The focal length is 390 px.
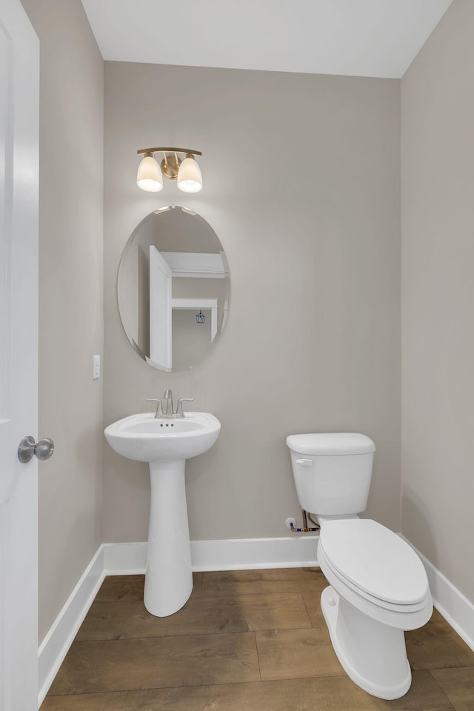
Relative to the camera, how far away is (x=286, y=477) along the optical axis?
207 centimetres

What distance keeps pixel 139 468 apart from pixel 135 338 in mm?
665

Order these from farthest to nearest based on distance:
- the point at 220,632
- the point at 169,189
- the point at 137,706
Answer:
the point at 169,189
the point at 220,632
the point at 137,706

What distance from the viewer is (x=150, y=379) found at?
2016mm

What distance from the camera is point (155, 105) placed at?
200 cm

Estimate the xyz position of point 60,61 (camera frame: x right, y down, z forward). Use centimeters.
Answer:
(-64, -106, 142)

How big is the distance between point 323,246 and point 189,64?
1139 millimetres

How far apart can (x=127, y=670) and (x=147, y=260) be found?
1709 mm

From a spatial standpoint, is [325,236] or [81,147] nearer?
[81,147]

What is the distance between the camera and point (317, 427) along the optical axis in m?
2.07

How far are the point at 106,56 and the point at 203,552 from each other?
8.31 ft

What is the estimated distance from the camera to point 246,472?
206 cm

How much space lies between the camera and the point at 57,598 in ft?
4.68

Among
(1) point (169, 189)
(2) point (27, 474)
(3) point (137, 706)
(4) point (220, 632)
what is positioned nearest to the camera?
(2) point (27, 474)

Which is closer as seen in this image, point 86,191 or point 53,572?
point 53,572

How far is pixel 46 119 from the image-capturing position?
131 centimetres

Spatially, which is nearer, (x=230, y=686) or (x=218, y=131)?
(x=230, y=686)

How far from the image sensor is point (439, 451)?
1.76 meters

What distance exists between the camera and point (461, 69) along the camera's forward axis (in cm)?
161

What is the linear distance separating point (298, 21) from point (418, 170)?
86 cm

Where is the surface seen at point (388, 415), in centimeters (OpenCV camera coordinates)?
(81, 32, 211)

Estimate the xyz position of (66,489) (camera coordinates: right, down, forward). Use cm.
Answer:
(-66, 52, 152)

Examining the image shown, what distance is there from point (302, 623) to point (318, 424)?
0.88 metres
